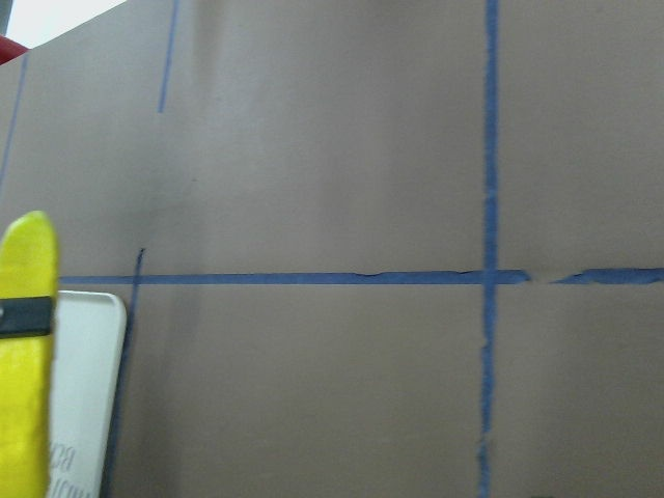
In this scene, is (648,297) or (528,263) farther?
(528,263)

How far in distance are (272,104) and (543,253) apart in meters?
0.302

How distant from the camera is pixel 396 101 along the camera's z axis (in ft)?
1.342

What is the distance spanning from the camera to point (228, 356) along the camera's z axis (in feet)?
1.505

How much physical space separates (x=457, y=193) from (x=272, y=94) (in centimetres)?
23.2

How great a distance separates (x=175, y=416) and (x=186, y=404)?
0.019 m

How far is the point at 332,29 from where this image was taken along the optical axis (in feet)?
1.520

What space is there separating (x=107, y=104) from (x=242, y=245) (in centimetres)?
35.2

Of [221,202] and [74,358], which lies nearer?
[221,202]

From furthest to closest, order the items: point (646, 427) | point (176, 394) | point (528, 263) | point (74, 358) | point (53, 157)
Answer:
point (53, 157) > point (74, 358) > point (176, 394) > point (528, 263) > point (646, 427)

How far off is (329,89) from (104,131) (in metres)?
0.371

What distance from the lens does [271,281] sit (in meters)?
0.447

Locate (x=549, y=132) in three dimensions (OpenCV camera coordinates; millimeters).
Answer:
(152, -81, 337)

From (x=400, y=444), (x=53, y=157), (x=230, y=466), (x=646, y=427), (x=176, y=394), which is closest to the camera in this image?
(x=646, y=427)

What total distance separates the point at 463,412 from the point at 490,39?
281 millimetres

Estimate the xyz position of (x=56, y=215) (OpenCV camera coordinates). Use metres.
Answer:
(-0.395, -0.046, 0.684)

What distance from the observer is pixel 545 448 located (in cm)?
30.3

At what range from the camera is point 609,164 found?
31.2 cm

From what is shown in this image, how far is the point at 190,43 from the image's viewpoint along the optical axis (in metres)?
0.584

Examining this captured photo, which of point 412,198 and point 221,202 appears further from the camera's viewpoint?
point 221,202

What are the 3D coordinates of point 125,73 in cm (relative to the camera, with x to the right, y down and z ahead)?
(-28.4, -23.8, 65.4)

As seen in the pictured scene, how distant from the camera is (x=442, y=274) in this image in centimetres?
36.0

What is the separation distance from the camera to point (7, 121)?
836 mm
